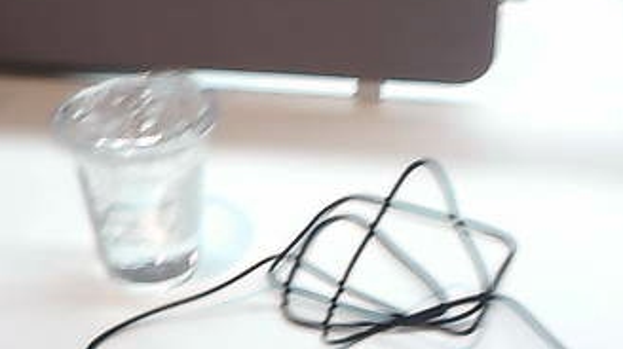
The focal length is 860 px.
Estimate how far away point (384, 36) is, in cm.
69.1
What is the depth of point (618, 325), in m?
0.472
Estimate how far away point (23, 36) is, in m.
0.758
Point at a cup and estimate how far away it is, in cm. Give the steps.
Pixel: (139, 173)
Endpoints: (133, 76), (133, 283)
Apparent size = 283 - 76 = 207 px
Actual size ~ 12.2 cm
Distance from the camera = focal length * actual size / apparent size = 860 * 12.2 / 207 = 50.7 cm
